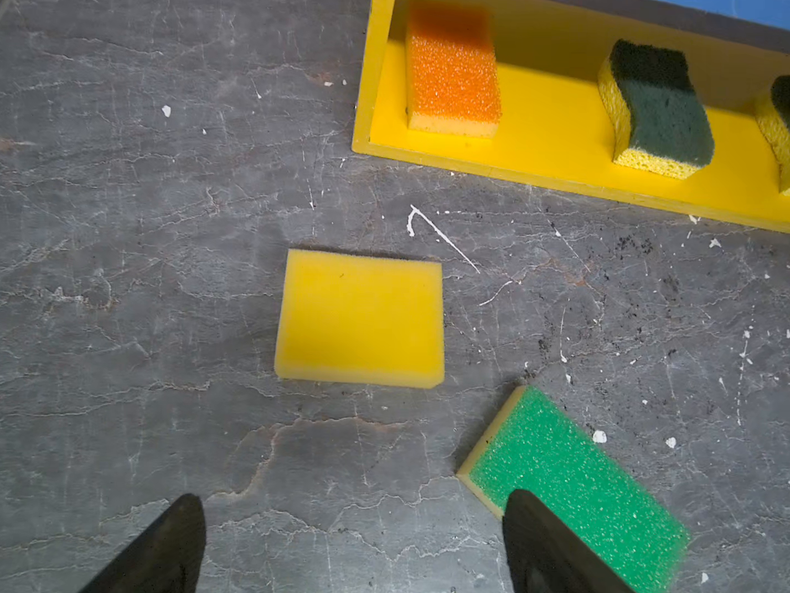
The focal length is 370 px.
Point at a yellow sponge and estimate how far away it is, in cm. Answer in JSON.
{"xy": [360, 320], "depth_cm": 22.0}
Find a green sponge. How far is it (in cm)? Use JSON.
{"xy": [574, 486], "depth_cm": 21.5}
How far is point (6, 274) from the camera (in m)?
0.23
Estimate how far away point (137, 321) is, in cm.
23.5
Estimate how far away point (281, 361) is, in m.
0.21
